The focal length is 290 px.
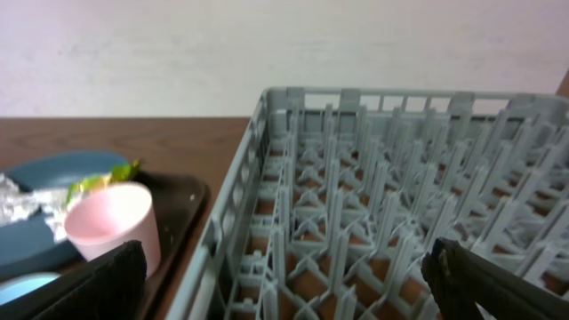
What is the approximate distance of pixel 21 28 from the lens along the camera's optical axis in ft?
1.81

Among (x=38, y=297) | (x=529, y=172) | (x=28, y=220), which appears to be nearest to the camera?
(x=38, y=297)

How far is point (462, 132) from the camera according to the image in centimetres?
48.2

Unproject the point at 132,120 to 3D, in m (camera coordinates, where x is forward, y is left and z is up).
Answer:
(0.627, 0.325, 0.084)

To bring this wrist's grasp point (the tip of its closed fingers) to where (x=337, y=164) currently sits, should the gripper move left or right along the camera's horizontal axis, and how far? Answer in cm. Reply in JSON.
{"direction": "right", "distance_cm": 6.1}

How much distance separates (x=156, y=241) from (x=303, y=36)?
432mm

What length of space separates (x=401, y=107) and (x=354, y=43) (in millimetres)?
154

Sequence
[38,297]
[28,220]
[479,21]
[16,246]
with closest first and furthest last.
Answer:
[38,297] → [16,246] → [28,220] → [479,21]

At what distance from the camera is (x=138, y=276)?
0.09 metres

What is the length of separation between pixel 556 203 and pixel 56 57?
2.883 ft

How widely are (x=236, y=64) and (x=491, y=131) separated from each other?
0.46 metres

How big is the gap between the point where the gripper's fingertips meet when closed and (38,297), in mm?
62

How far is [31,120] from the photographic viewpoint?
0.63 metres

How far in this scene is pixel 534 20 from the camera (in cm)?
51.2

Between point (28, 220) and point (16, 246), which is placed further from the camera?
point (28, 220)

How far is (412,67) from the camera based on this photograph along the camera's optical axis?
1.843 feet

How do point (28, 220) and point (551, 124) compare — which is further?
point (551, 124)

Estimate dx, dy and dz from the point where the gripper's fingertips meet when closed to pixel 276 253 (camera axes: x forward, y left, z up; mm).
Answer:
(155, 5, -48)

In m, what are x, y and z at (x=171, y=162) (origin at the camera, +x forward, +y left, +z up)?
(0.490, 0.188, -0.006)

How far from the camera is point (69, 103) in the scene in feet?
2.07

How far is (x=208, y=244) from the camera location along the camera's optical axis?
0.24 m

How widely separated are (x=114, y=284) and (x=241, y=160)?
0.24 m

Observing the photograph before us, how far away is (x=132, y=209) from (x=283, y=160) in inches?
9.30

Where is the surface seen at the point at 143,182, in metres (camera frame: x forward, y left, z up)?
(0.439, 0.211, -0.037)

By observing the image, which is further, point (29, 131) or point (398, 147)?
point (29, 131)

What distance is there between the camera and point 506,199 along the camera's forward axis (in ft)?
0.89

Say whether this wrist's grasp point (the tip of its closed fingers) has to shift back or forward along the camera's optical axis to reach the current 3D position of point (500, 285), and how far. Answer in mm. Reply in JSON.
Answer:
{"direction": "back", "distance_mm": 29}
